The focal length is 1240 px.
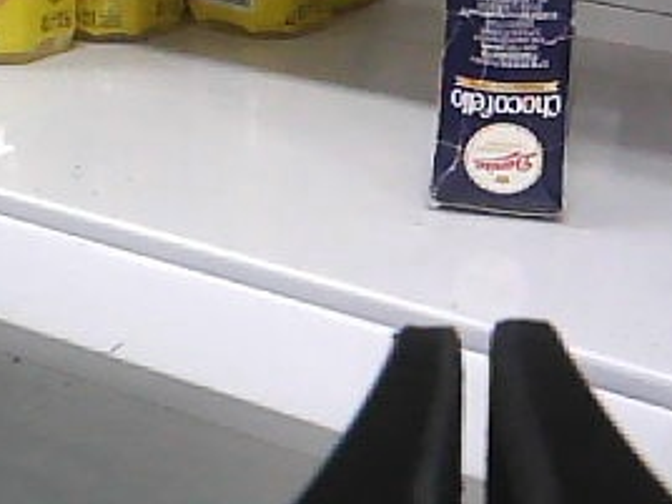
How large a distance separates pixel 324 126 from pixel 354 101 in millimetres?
36

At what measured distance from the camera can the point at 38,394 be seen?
84.7cm

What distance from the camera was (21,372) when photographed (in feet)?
2.80

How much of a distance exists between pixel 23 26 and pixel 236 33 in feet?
0.36

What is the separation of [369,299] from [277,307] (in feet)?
0.08

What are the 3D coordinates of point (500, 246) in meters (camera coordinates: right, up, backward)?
(0.047, 0.001, -0.353)

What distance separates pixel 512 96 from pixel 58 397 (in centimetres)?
55.5

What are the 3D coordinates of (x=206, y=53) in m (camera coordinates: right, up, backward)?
(-0.055, 0.085, -0.533)

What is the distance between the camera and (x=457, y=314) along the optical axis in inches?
12.21

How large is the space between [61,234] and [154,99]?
0.12m

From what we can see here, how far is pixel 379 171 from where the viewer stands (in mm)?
406

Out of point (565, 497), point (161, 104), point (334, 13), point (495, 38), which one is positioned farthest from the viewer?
point (334, 13)

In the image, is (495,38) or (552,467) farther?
(495,38)

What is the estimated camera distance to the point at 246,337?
0.33 meters

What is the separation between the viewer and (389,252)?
0.34 metres

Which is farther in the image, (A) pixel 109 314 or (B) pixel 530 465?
(A) pixel 109 314

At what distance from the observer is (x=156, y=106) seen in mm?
460

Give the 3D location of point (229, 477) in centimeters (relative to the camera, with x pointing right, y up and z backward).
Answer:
(-6.1, -13.3, -77.1)

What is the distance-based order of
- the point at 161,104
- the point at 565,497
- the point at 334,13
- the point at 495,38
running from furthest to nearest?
the point at 334,13
the point at 161,104
the point at 495,38
the point at 565,497

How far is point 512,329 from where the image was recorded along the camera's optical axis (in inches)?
4.69

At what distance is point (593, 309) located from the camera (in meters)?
0.32

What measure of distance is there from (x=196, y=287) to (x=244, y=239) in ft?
0.07

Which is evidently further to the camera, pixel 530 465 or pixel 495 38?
pixel 495 38
